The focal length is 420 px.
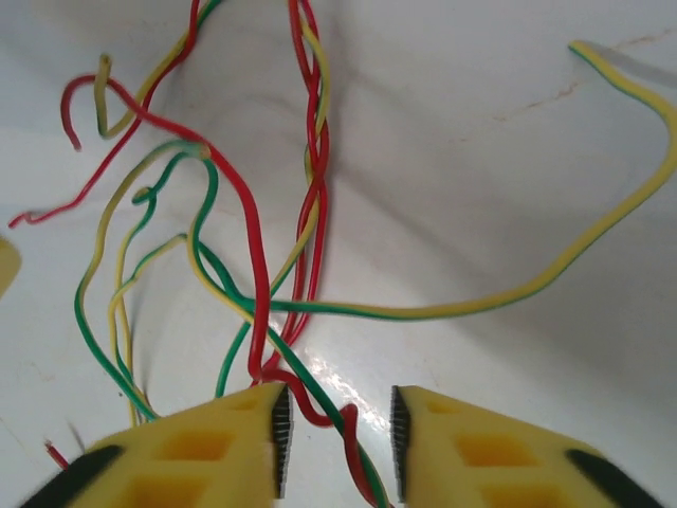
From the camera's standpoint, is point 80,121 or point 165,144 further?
point 80,121

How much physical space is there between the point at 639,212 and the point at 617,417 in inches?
2.29

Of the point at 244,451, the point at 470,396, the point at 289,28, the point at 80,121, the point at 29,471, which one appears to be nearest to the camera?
the point at 244,451

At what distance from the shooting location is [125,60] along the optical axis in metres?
0.197

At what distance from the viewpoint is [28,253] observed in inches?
9.24

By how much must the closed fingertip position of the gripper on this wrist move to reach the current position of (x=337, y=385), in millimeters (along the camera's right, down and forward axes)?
(-1, 15, 60)

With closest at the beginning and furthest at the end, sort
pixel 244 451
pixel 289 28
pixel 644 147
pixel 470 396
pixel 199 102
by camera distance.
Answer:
pixel 244 451
pixel 644 147
pixel 470 396
pixel 289 28
pixel 199 102

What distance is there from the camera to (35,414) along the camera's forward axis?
9.31 inches

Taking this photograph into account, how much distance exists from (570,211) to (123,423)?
216 mm

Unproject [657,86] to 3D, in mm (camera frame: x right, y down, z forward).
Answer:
(86, -45, 111)

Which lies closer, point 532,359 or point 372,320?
point 532,359

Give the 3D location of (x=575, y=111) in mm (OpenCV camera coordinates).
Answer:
(69, -41, 119)

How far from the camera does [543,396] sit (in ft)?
0.410

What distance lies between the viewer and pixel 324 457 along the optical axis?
0.157m

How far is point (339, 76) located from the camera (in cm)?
15.0

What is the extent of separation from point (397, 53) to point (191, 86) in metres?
0.092

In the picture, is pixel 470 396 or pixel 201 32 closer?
pixel 470 396

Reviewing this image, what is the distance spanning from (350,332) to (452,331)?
0.036 m

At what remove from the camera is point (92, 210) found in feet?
0.688

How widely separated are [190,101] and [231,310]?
0.092 meters

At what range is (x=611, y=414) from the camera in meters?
0.117

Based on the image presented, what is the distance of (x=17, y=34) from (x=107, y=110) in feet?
0.296

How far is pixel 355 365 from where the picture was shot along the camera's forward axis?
15.1 centimetres

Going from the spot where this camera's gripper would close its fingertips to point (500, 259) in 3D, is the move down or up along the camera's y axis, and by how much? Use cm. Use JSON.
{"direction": "up", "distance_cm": 3.2}

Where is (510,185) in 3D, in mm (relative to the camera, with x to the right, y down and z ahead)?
(53, -21, 127)

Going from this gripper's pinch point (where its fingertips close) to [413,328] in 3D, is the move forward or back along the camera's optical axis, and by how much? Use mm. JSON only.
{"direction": "forward", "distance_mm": 47}

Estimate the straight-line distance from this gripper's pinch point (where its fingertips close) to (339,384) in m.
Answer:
0.061
